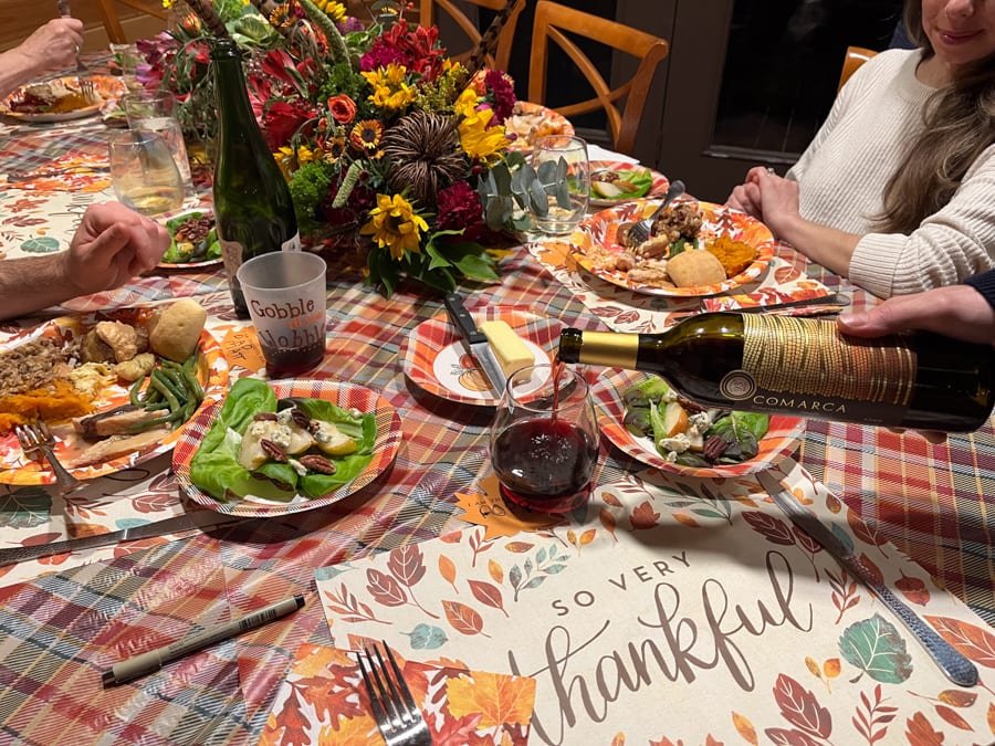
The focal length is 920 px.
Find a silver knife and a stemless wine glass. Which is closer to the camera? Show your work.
Silver knife: pixel (881, 591), depth ≈ 62.5 cm
Stemless wine glass: pixel (545, 439), depth ≈ 68.9 cm
Comparison: 62.5 < 68.9
Answer: silver knife
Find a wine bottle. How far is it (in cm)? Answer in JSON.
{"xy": [244, 178], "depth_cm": 89.9}
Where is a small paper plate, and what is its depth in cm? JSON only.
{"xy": [299, 502], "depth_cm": 68.0}
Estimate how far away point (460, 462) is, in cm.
74.6
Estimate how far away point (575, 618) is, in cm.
61.4
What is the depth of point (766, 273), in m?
1.03
